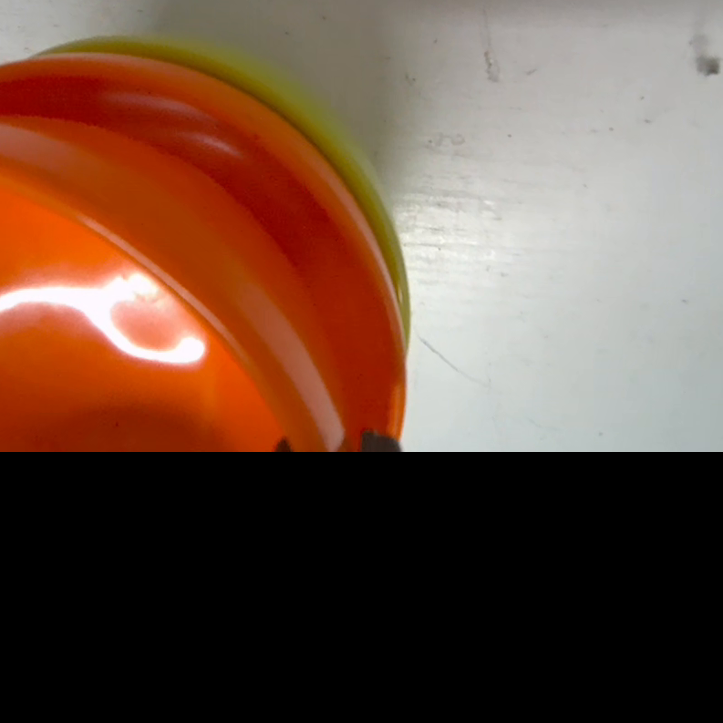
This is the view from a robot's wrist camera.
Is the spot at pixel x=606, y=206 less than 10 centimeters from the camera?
no
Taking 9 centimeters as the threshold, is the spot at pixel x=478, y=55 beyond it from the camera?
yes
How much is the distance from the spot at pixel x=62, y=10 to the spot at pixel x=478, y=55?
12.0 centimeters
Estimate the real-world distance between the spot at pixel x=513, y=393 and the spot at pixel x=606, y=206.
6.6 centimeters
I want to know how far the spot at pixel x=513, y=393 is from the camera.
20.7 centimeters
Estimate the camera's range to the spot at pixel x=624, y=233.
17.8 centimeters
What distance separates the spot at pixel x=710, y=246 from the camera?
17.7 centimeters
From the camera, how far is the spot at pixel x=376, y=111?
17.1 centimeters
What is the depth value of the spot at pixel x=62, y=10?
16.8 centimeters
